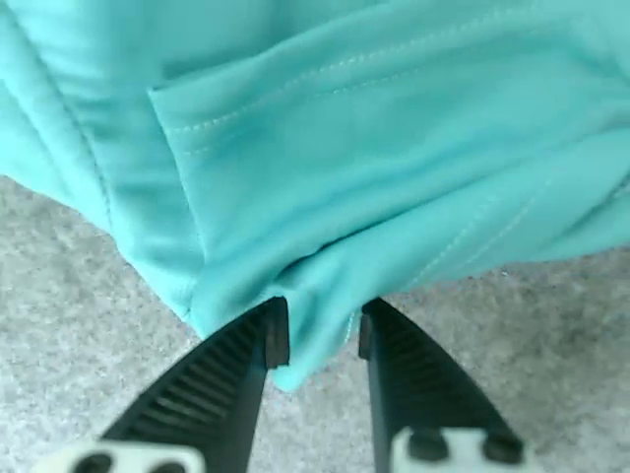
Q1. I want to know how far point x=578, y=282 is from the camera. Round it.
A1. ~15 centimetres

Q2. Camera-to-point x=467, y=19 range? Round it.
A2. ~11 centimetres

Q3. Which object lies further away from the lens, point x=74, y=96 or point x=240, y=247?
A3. point x=240, y=247

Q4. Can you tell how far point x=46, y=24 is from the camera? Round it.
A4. ~8 centimetres

